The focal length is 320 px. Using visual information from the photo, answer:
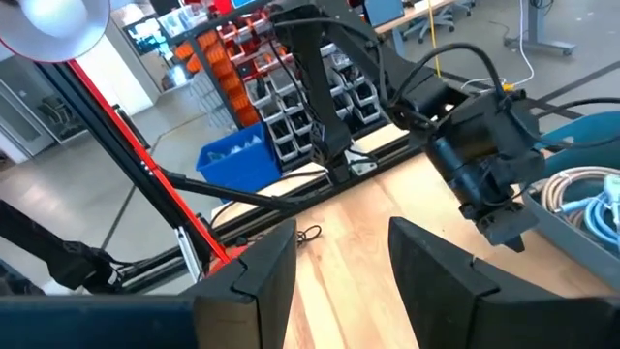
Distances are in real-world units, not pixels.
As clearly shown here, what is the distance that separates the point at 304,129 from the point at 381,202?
1759 mm

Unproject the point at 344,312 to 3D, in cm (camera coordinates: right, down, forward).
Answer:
(5.2, 21.2, 49.2)

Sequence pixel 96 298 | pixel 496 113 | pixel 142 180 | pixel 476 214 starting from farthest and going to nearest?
1. pixel 142 180
2. pixel 476 214
3. pixel 496 113
4. pixel 96 298

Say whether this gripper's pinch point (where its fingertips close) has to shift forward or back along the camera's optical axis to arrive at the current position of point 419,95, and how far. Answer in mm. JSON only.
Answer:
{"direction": "forward", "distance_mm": 279}

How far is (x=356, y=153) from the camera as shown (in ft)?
2.531

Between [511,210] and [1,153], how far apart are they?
7.086 meters

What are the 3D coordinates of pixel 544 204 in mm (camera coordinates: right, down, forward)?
(332, 38, 443)

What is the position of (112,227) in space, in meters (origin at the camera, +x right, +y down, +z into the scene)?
(-1.847, 0.466, 2.903)

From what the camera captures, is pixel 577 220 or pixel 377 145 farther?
pixel 377 145

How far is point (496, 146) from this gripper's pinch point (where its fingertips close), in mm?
285

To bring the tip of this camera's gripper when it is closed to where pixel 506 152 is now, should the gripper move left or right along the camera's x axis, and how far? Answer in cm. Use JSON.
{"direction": "right", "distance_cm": 19.1}

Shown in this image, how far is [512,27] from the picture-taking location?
3157 mm

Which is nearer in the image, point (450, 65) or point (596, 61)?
point (596, 61)

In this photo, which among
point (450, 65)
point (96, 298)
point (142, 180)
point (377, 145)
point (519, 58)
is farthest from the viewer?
point (450, 65)

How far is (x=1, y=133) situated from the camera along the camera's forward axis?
4876 mm

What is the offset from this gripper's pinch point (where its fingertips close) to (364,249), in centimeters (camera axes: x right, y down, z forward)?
(8.7, 11.4, 46.8)

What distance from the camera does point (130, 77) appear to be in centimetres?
489.6

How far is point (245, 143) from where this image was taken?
2.614 meters

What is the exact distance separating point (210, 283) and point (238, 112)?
2786 millimetres

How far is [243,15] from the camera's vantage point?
2061 mm

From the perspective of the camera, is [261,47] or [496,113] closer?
[496,113]

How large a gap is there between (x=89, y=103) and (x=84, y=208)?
3.719 meters

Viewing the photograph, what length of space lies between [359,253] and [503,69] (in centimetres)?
272.3

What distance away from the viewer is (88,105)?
0.501 meters

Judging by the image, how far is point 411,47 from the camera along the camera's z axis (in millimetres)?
3675

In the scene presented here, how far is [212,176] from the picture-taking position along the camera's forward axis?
2.291m

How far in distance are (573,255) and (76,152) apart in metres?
6.457
